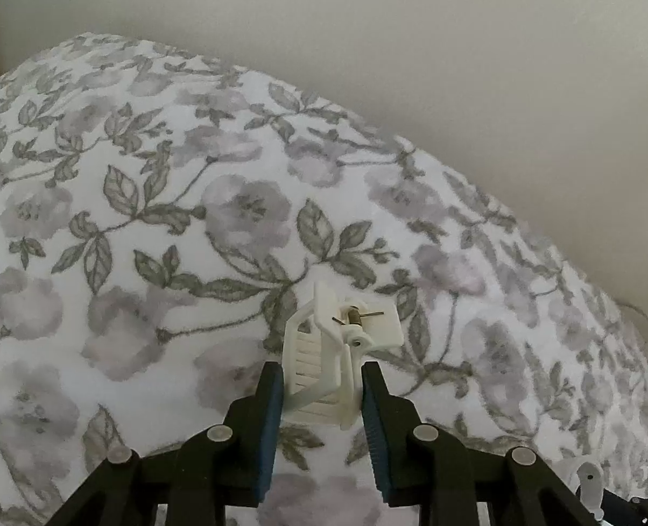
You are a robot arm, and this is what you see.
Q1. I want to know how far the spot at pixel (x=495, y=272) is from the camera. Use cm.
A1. 26.5 centimetres.

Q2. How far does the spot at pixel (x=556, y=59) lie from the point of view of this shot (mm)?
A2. 226 millimetres.

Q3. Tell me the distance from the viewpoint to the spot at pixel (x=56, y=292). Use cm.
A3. 15.3 centimetres.

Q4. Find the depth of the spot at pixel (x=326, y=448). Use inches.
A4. 6.1 inches.

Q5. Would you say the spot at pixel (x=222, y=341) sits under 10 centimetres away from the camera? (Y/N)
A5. N.

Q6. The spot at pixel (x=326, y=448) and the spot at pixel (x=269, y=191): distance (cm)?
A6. 17.9 centimetres.

